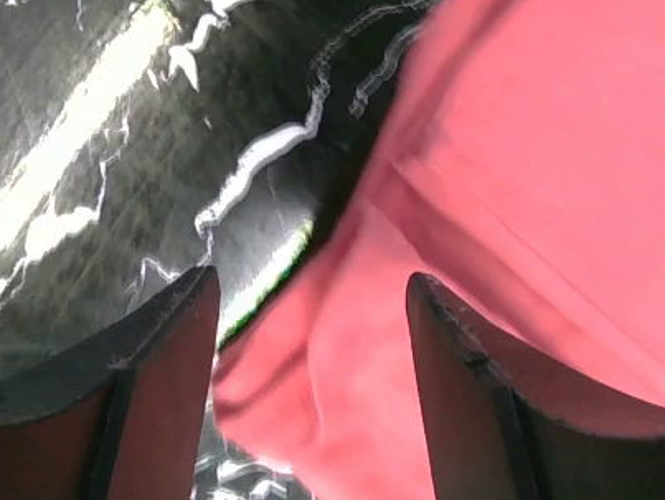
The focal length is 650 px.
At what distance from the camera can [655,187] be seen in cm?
21.9

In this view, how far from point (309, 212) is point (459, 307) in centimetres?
9.9

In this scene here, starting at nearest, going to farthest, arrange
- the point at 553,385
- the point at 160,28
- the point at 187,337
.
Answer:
the point at 553,385, the point at 187,337, the point at 160,28

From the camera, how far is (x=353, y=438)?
0.24 m

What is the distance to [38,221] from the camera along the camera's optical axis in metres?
0.21

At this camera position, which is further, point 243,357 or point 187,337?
point 243,357

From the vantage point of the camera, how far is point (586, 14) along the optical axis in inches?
7.66

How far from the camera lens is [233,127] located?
200 mm

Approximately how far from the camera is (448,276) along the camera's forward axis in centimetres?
22.1

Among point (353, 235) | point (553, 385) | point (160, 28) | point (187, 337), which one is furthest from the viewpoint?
point (353, 235)

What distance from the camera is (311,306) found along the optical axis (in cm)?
21.8

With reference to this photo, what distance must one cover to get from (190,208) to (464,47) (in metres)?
0.10

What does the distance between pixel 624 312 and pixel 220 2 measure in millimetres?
175

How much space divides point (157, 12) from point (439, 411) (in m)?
0.14

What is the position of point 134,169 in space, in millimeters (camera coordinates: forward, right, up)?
(202, -63, 26)

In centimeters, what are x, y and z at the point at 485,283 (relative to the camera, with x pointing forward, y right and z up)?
(22.5, 5.3, -1.1)

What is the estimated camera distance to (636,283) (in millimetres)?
230

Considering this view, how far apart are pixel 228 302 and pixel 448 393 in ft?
0.41

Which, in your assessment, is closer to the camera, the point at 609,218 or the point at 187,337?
the point at 187,337

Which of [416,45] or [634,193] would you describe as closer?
[416,45]

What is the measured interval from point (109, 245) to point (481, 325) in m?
0.14

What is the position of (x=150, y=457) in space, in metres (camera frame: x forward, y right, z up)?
(0.094, -0.026, -0.030)

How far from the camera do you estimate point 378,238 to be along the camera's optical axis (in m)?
0.21
